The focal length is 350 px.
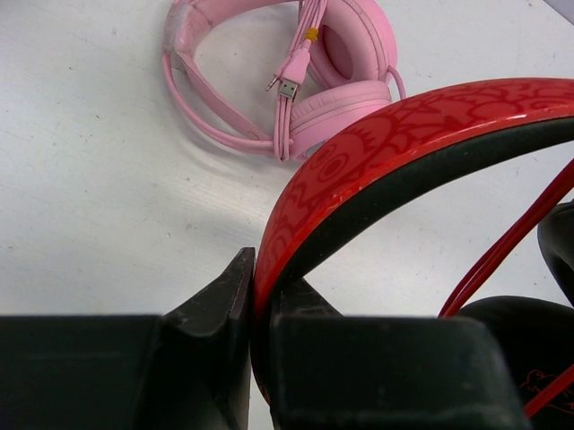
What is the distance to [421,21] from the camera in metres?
0.438

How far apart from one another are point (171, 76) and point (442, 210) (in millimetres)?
340

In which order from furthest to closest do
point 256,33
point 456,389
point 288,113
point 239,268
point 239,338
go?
point 256,33 → point 288,113 → point 239,268 → point 239,338 → point 456,389

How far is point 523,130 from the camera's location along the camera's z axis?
0.074 m

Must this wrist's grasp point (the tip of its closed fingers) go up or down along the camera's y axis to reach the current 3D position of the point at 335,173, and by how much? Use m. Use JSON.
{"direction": "up", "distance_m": 0.028}

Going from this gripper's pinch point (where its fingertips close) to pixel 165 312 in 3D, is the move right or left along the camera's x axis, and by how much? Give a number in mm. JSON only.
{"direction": "left", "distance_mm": 100}

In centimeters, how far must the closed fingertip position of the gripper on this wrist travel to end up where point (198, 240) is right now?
20.1

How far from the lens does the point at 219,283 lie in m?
0.101

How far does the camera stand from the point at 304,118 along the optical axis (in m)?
0.288

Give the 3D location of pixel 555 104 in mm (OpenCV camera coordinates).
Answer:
(57, -24, 72)

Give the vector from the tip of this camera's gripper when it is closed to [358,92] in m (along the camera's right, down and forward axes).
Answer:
(0.068, -0.118, 0.133)

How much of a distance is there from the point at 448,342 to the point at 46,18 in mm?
397

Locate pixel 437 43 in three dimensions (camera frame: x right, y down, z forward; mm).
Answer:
(200, -223, 443)

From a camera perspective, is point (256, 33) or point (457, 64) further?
point (457, 64)

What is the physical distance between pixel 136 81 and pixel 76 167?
0.096 metres

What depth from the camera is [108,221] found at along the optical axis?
312mm

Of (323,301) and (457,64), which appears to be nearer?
(323,301)

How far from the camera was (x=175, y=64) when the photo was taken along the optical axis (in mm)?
310

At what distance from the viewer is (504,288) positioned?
457 millimetres

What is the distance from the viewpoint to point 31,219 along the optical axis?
0.293 metres

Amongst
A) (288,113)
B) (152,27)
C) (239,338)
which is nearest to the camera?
(239,338)

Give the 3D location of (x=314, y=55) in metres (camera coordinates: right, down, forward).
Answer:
(0.034, -0.165, 0.354)

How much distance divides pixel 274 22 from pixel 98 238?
282mm

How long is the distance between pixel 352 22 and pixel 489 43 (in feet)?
0.982

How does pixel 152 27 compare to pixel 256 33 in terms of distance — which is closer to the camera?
pixel 152 27

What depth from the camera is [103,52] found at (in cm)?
31.8

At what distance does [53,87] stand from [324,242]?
0.323 metres
